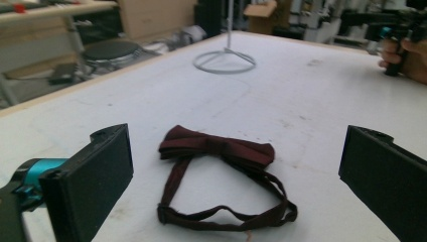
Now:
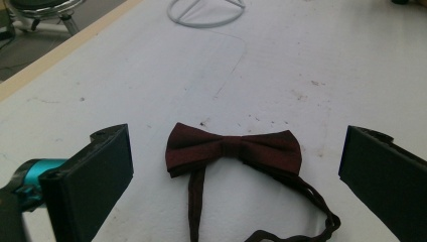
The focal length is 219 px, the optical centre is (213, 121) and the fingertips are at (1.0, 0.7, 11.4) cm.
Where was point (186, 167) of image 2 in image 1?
[174, 151]
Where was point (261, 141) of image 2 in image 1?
[241, 142]
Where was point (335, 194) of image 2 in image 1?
[302, 196]
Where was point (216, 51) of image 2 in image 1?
[224, 88]
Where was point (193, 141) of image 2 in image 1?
[185, 135]
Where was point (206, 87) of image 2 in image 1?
[209, 109]
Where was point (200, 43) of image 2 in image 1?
[213, 82]
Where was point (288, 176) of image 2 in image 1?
[256, 168]
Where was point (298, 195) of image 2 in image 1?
[267, 192]
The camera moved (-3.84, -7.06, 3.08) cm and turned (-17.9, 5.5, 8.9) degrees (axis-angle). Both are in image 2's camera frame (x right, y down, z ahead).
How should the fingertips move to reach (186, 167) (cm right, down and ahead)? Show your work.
Match in image 1: (174, 151)
Lens distortion: small
Without the rotation = (174, 151) rotated by (17.9, -5.5, -8.9) degrees = (152, 90)
Parallax in y = 90 - 167 = -77 px
Pixels from centre = 90 - 121 = -31 px
Depth = (focal length * move down - pixels from centre * move ahead) / parallax = (219 * (-7.06) - (-31) * 3.08) / (-77) = (-1546.14 - (-95.48)) / (-77) = -1450.66 / (-77) = 18.8 cm
Right of the camera = (x - centre x) * depth / focal length = (186 - 213) * 18.8 / 219 = -2.3 cm
Down from the camera = (y - centre y) * depth / focal length = (167 - 121) * 18.8 / 219 = 3.9 cm
Offset = (right, down, depth) - fingertips = (-2.3, 3.9, 18.8) - (1.0, 0.7, 11.4) = (-3.3, 3.2, 7.4) cm
Would closing now pinch that exact spot? no
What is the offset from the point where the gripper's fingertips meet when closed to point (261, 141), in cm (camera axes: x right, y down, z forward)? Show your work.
Match in image 1: (241, 142)
Lens distortion: small
Without the rotation = (241, 142) rotated by (17.9, -5.5, -8.9) degrees = (218, 70)
Parallax in y = 70 - 141 = -71 px
Pixels from centre = 70 - 121 = -51 px
Depth = (focal length * move down - pixels from centre * move ahead) / parallax = (219 * (-7.06) - (-51) * 3.08) / (-71) = (-1546.14 - (-157.08)) / (-71) = -1389.06 / (-71) = 19.6 cm
Right of the camera = (x - centre x) * depth / focal length = (261 - 213) * 19.6 / 219 = 4.3 cm
Down from the camera = (y - centre y) * depth / focal length = (141 - 121) * 19.6 / 219 = 1.8 cm
Offset = (right, down, depth) - fingertips = (4.3, 1.8, 19.6) - (1.0, 0.7, 11.4) = (3.3, 1.1, 8.2) cm
Would closing now pinch that exact spot? no
